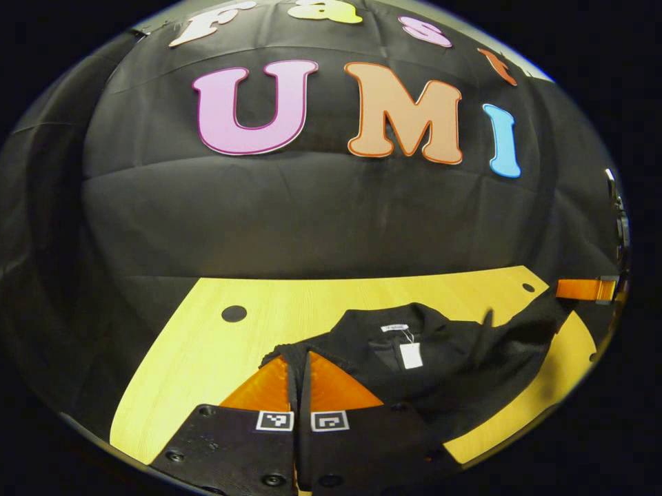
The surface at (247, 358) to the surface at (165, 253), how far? about 40.9 centimeters
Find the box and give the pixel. not in view
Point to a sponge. no sponge visible
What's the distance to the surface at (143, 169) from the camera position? about 36.8 centimeters
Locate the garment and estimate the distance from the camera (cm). (447, 365), 26.8 centimeters
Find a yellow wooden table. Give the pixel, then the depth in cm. (192, 358), 27.1 centimeters
